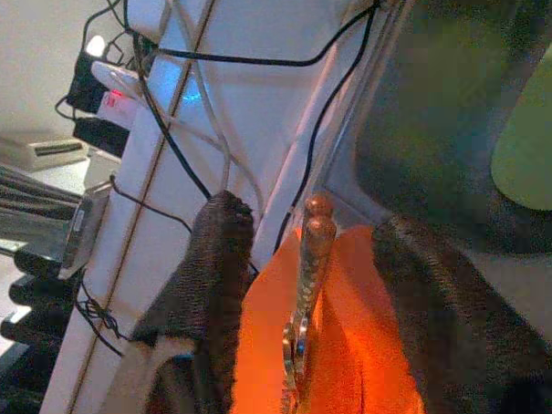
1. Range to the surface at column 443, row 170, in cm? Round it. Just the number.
38
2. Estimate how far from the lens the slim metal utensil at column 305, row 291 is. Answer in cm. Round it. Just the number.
12
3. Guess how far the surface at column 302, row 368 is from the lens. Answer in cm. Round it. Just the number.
16
